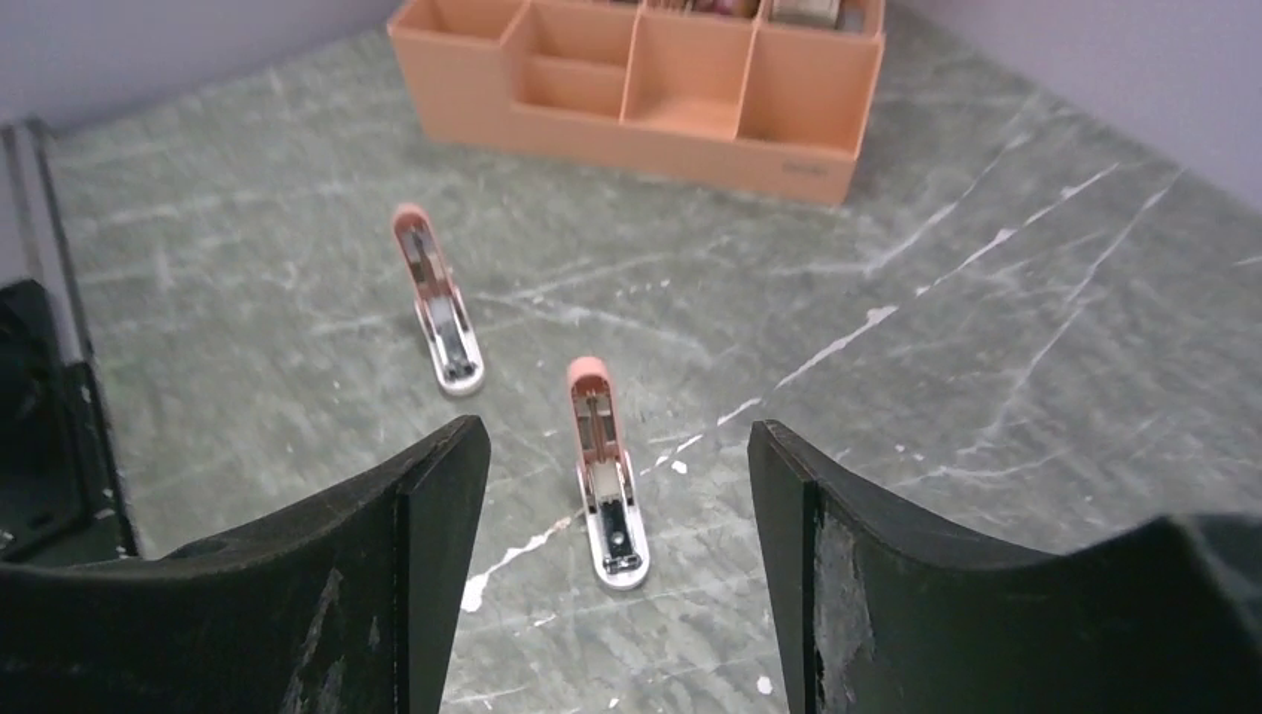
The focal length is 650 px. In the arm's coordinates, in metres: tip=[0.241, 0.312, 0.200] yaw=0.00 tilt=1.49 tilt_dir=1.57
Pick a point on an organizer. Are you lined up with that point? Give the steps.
Organizer: pixel (660, 89)
Where the gripper would land, going straight down: (633, 626)
Gap right in the picture ≈ 0.016 m
Gap up in the picture ≈ 0.371 m
Picture right, in the arm's axes = (cos(yaw), sin(yaw)) = (cos(0.00), sin(0.00)) = (1.000, 0.000)
Picture up, in the arm's axes = (-sin(yaw), cos(yaw)) = (0.000, 1.000)
Move = gap right × picture right + gap up × picture up = 0.016 × (1.000, 0.000) + 0.371 × (0.000, 1.000) = (0.016, 0.371) m
Target = tip + move = (0.241, 0.312) + (0.016, 0.371) = (0.257, 0.683) m
Distance to move = √(0.016² + 0.371²) = 0.371 m
Lined up (within 0.02 m)? 0.371 ≥ 0.02, so no
